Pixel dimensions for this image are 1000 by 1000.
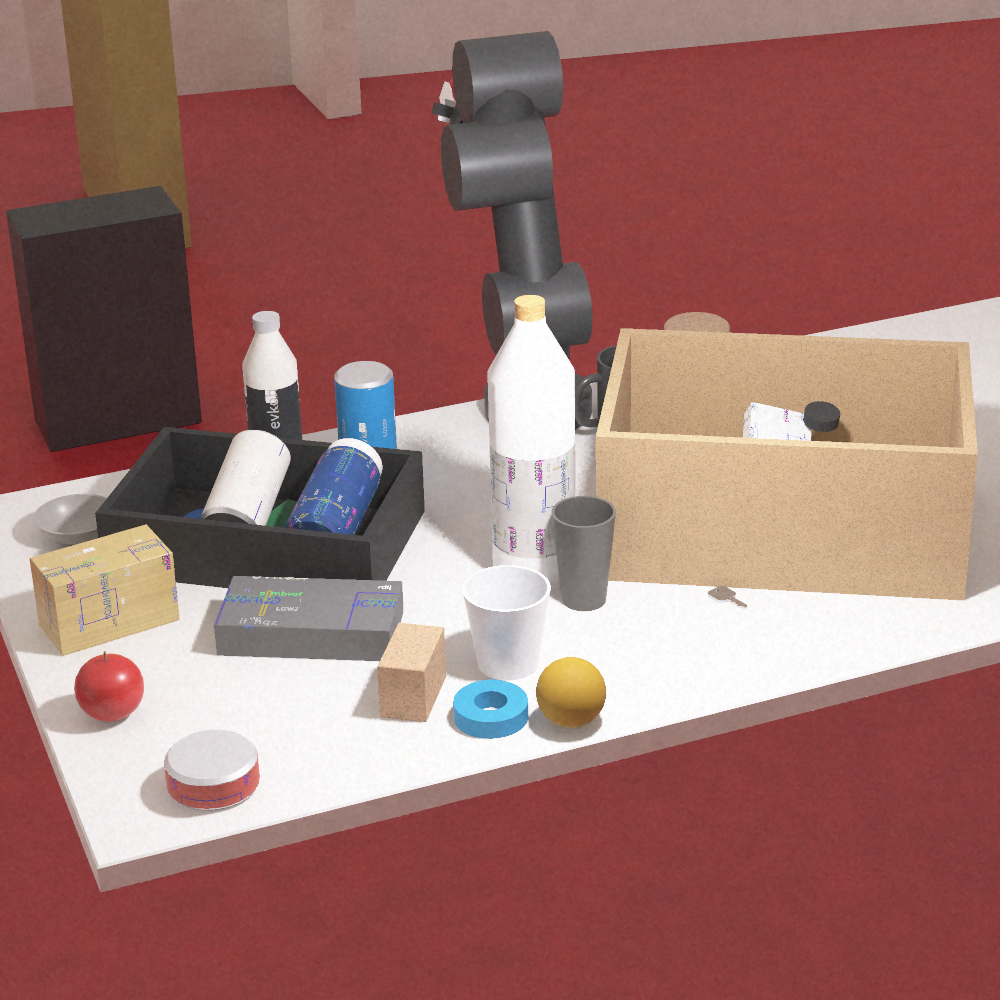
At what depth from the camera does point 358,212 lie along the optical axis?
4.936 m

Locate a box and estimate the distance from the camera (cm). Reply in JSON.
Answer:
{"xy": [308, 618], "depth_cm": 227.4}

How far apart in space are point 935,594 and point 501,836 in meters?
0.880

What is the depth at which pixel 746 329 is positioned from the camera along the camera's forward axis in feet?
14.352

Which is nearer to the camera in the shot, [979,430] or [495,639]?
[495,639]

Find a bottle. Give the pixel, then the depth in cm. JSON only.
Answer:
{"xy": [271, 381], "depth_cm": 254.5}

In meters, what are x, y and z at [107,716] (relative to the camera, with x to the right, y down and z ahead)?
(-0.372, 0.205, 2.166)

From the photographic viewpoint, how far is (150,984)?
2.782 meters

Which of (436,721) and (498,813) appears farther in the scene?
(498,813)

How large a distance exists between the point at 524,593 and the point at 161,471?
50.3 cm

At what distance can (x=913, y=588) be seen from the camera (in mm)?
2346

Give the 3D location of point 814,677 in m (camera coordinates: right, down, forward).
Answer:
(0.307, 0.173, 2.228)

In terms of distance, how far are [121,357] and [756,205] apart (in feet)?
5.215

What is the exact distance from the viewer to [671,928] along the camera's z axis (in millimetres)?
2851

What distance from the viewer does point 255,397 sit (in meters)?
2.559

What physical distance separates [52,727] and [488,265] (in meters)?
2.614

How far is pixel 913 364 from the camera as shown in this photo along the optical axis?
8.182ft

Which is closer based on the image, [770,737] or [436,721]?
[436,721]

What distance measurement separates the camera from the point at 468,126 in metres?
2.572
